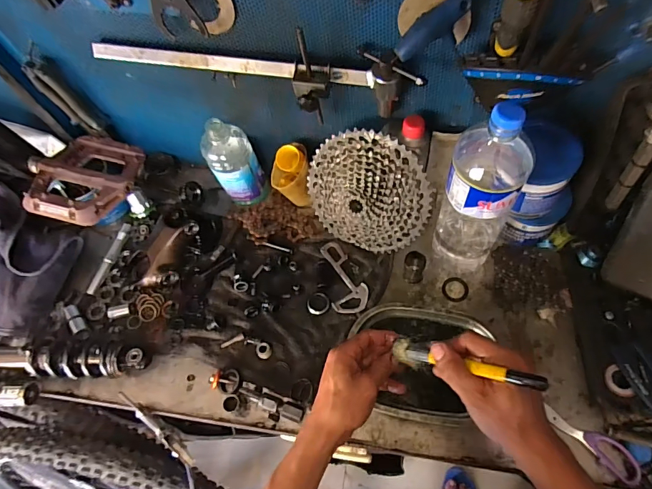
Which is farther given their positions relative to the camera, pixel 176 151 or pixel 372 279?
pixel 176 151

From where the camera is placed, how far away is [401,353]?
0.45 metres

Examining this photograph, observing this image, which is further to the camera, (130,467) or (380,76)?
(130,467)

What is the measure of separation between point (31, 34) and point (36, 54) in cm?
2.7

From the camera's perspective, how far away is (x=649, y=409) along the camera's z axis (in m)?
0.45

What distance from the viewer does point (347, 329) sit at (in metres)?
0.60

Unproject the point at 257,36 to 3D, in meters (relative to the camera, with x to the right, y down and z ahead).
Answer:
(-0.083, -0.259, 0.515)

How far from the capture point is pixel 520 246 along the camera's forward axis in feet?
2.02

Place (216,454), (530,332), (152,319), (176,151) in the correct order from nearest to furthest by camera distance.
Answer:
(530,332) < (152,319) < (176,151) < (216,454)

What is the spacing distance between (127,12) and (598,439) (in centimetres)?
77.9

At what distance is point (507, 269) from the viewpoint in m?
0.61

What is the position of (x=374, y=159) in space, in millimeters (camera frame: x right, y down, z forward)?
(71, -122, 570)

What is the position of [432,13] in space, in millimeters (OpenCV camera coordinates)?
(107, -231, 394)

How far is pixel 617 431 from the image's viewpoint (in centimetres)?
47.7

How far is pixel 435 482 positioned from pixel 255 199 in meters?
1.03

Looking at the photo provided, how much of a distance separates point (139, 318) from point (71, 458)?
342 mm

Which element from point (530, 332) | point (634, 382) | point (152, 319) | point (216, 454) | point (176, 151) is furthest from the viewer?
point (216, 454)

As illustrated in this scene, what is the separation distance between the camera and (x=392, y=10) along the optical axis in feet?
1.46

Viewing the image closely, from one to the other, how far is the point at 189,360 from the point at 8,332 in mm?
290

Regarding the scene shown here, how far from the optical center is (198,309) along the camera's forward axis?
0.66 m

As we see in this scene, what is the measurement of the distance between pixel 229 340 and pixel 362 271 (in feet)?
0.74

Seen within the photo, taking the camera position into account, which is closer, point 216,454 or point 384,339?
point 384,339

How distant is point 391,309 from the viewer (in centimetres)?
59.9
